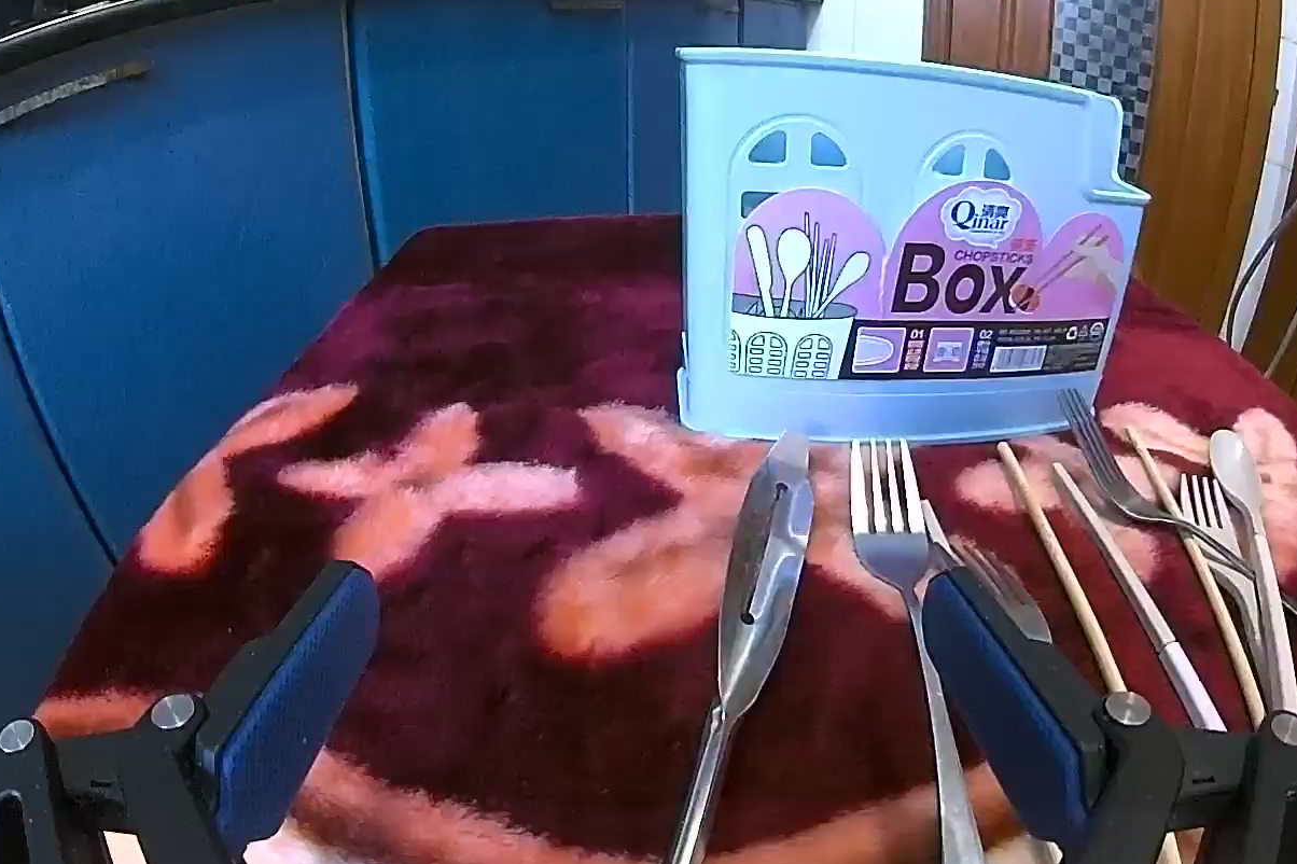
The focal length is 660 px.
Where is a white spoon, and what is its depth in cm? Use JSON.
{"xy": [756, 235], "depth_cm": 21.1}
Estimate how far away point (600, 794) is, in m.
0.122
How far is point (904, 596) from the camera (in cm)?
17.0
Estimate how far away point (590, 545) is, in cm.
19.2
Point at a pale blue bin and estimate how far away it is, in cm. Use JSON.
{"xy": [978, 200], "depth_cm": 19.9}
